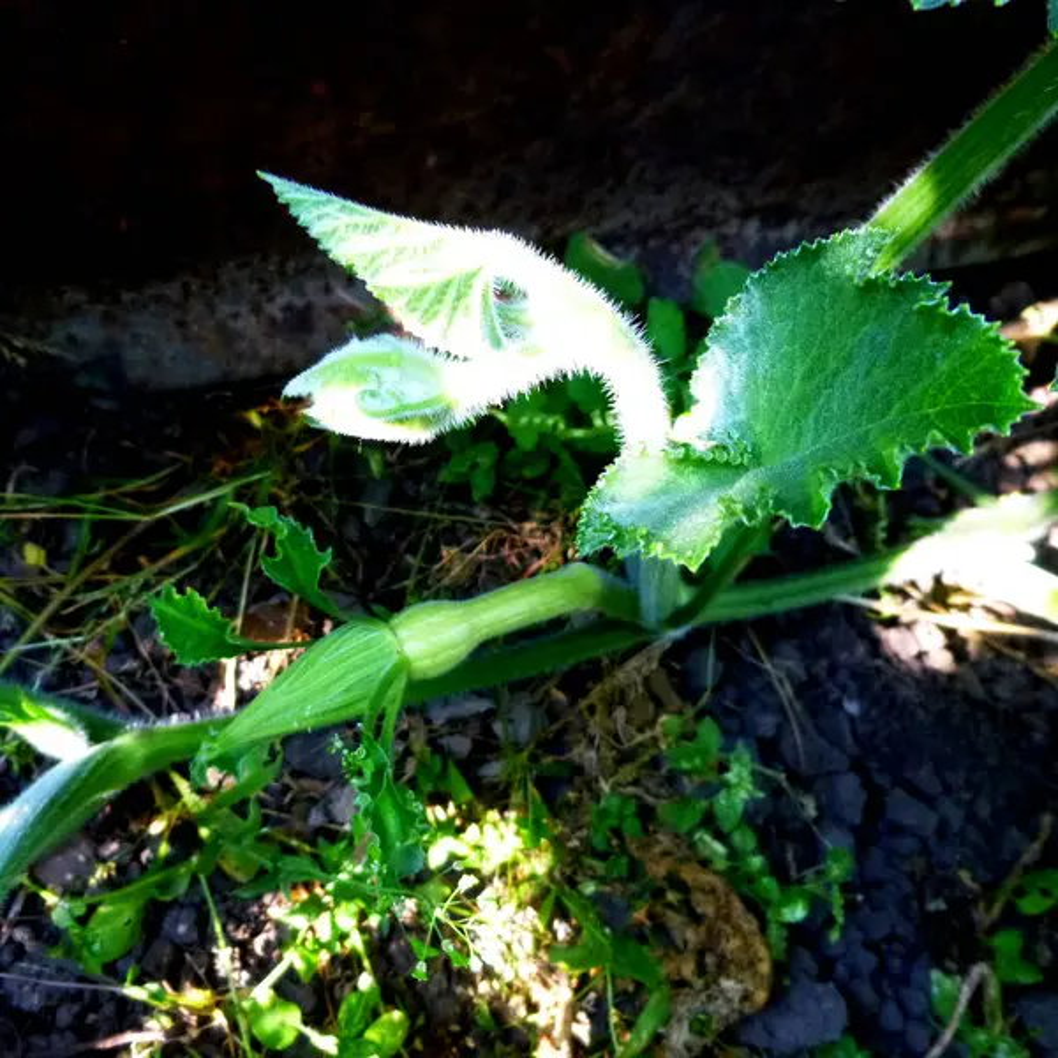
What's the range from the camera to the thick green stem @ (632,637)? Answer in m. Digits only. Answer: 0.45
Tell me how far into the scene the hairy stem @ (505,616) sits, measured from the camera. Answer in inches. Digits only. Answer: 16
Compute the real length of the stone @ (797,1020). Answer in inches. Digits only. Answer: 1
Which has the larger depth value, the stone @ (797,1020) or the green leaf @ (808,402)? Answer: stone
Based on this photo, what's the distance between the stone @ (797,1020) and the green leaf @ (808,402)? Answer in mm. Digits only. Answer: 182
